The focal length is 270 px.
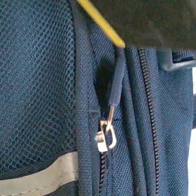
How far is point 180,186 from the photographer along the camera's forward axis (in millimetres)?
146

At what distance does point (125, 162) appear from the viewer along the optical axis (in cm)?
11.8

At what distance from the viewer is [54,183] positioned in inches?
3.92

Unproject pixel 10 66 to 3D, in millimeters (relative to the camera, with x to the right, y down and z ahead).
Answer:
(-36, -13, 109)

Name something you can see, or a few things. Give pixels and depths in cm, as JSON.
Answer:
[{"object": "metal zip slider", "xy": [106, 136], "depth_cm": 10.4}]

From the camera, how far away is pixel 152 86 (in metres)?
0.125

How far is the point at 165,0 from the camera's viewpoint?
0.070 meters

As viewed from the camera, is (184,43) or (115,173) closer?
(184,43)

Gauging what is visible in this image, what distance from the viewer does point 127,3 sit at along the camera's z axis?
0.258 feet

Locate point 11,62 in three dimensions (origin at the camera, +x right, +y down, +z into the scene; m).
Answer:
(-0.035, -0.014, 0.109)

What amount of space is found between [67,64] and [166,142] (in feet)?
0.237

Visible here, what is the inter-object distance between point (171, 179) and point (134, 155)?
37 mm

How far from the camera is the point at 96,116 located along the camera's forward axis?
3.97 inches

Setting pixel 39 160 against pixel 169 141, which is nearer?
pixel 39 160

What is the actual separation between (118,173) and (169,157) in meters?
0.042

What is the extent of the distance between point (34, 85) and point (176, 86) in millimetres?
84

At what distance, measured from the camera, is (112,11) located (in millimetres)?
85
